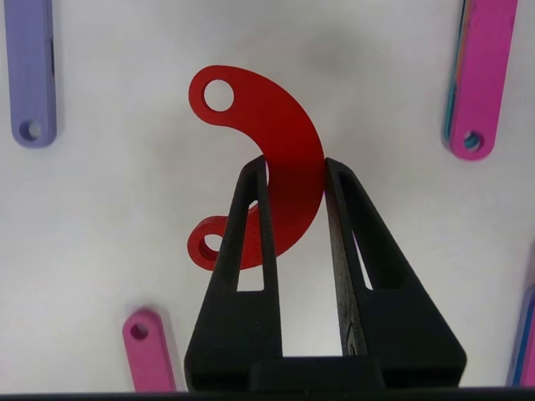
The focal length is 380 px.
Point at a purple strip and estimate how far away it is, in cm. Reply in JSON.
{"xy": [30, 67], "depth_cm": 17.6}
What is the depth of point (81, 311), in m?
0.192
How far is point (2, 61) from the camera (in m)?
0.184
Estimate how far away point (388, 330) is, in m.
0.071
